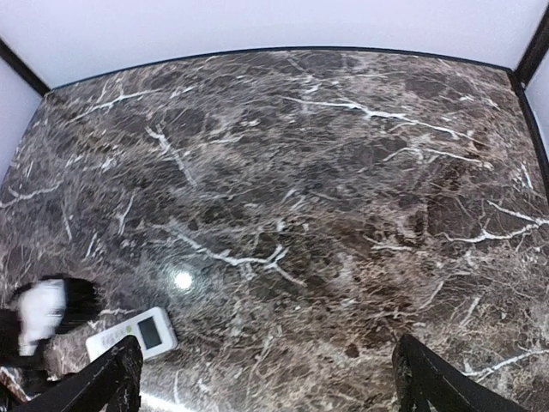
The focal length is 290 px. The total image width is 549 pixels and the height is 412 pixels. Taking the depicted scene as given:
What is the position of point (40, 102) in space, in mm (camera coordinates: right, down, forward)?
(-631, -291, 618)

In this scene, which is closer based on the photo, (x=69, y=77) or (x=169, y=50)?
(x=169, y=50)

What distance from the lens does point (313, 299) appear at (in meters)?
0.315

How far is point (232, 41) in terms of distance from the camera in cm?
50.4

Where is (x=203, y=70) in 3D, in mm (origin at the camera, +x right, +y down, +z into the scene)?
(-116, -250, 494)

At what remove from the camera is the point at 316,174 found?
1.221ft

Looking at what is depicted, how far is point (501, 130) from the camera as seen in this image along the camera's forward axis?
0.342m

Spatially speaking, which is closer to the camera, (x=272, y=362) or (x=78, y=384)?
(x=78, y=384)

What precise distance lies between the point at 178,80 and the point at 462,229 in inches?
20.53

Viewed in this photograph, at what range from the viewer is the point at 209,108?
1.483 feet

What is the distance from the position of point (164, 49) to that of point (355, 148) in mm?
449

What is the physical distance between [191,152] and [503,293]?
1.533 feet

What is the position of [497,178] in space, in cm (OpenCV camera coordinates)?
(31.8, -3.8, 31.8)

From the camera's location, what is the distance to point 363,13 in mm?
403

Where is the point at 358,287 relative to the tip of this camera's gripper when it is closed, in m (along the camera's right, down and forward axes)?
(0.103, 0.039, 0.216)

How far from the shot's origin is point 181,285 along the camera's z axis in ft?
1.145

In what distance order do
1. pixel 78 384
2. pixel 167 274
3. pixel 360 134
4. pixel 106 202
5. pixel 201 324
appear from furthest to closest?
pixel 106 202
pixel 360 134
pixel 167 274
pixel 201 324
pixel 78 384

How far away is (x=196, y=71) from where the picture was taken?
0.498 meters

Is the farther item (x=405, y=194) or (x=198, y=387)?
(x=405, y=194)

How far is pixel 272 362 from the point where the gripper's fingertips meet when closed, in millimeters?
235

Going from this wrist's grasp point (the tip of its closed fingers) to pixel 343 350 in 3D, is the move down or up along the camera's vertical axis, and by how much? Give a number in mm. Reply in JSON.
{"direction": "down", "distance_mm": 104}

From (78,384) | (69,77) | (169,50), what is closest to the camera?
(78,384)

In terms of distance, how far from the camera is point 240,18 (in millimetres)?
452

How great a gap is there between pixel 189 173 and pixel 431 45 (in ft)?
1.579

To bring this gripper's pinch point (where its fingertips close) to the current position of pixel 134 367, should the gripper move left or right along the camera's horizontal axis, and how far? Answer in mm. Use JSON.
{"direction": "left", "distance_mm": 47}

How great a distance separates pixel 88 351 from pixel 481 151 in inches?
24.22

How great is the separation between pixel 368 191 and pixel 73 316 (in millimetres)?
337
